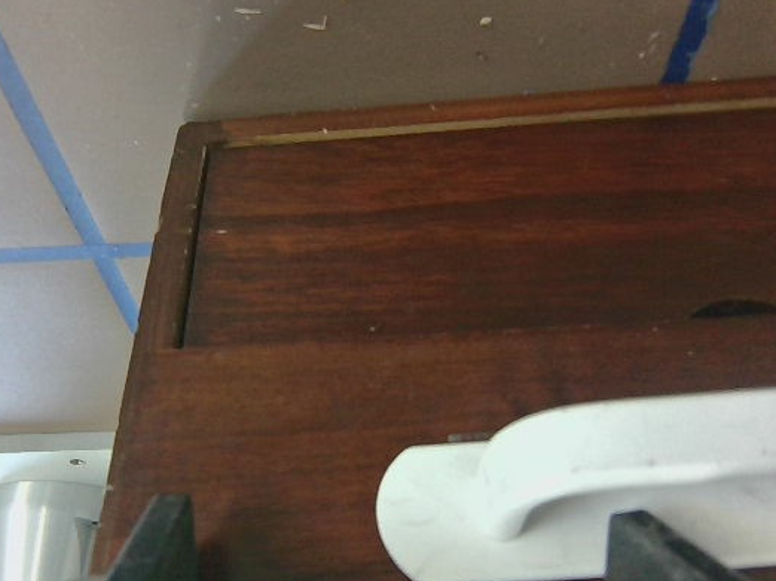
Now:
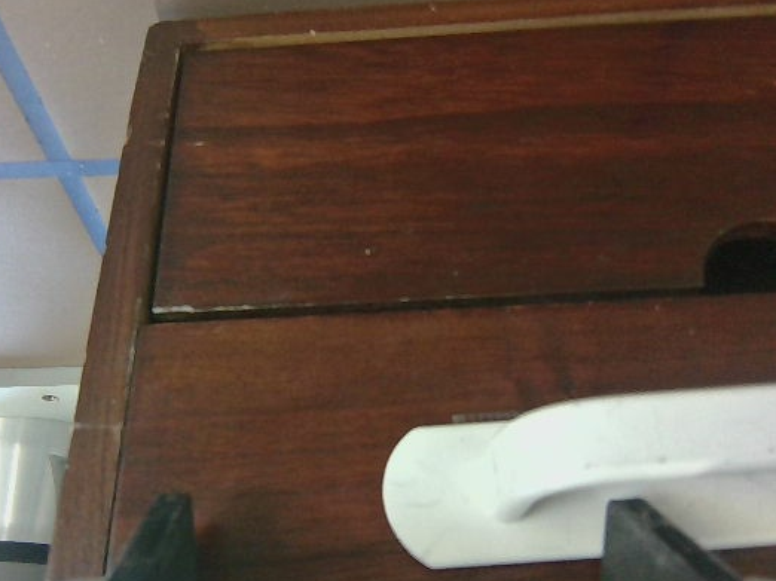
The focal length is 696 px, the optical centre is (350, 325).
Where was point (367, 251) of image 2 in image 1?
[372, 328]
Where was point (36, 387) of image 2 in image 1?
[64, 451]
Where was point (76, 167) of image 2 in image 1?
[110, 250]
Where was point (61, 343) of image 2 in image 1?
[92, 411]
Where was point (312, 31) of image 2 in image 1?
[325, 130]
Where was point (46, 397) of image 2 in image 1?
[74, 461]
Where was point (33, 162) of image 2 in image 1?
[70, 246]
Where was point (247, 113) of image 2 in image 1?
[266, 205]
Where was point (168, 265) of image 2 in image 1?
[194, 343]
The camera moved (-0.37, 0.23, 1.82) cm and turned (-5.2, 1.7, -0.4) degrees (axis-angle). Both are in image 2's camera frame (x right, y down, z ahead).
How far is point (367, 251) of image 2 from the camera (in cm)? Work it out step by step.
In image 1: (372, 328)
Lens distortion: small
With the camera's turn undone = (372, 328) rotated by (5.2, -1.7, 0.4) degrees = (352, 265)
Parallax in x = 352 − 367 = -15 px
Pixels from centre = 352 − 350 = 2 px
Depth = (focal length × move right − pixels from centre × move ahead) ÷ parallax = (696 × (-0.37) − 2 × 1.82) ÷ (-15) = (-257.52 − 3.64) ÷ (-15) = -261.16 ÷ (-15) = 17.4 cm
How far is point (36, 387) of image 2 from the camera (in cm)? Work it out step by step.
In image 1: (64, 451)
Lens distortion: small
With the camera's turn undone = (64, 451) rotated by (5.2, -1.7, 0.4) degrees = (43, 386)
Parallax in x = 43 − 36 = 7 px, too small to triangulate
Estimated depth ≈ 45.9 cm
